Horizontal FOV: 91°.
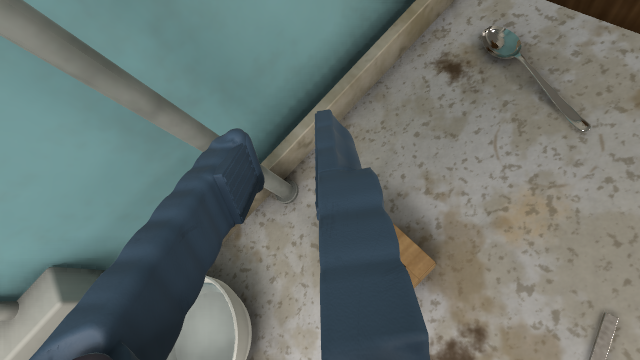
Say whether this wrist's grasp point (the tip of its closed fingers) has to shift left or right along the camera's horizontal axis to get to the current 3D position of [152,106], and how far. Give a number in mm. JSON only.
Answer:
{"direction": "left", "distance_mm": 99}

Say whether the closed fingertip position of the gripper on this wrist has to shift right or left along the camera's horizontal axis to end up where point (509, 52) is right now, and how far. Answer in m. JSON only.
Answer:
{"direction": "right", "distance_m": 0.190}

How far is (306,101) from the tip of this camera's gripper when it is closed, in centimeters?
19.9

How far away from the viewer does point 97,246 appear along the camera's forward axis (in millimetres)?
314

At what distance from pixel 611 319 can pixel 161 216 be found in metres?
0.30

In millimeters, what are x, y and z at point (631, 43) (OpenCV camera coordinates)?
(279, -122, 285)

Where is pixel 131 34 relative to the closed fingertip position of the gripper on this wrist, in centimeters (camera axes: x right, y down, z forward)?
(-12.9, -7.6, 2.6)

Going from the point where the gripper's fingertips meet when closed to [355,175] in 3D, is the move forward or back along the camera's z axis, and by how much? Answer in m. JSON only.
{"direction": "back", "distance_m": 0.077}

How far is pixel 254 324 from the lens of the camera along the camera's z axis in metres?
0.33

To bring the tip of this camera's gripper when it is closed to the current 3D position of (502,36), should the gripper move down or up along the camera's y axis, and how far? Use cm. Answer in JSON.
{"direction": "up", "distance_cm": 12.2}

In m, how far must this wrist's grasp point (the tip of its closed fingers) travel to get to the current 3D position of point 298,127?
0.16

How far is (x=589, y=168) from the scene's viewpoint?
266 millimetres

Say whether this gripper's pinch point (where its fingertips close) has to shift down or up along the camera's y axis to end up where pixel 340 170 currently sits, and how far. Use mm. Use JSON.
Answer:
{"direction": "down", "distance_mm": 21}

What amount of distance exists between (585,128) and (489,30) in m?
0.14

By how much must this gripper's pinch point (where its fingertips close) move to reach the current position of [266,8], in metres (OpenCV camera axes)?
(-0.045, -0.122, 0.078)

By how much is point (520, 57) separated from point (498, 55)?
0.02 metres

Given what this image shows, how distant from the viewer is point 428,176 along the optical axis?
312 millimetres

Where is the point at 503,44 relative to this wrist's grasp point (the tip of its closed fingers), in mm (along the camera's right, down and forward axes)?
(188, -114, 133)

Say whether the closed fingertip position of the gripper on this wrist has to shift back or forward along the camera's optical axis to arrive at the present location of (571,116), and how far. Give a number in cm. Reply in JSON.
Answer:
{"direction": "forward", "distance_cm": 8.9}

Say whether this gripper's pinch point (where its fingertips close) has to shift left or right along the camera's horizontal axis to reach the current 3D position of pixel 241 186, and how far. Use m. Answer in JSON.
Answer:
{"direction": "left", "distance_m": 0.040}
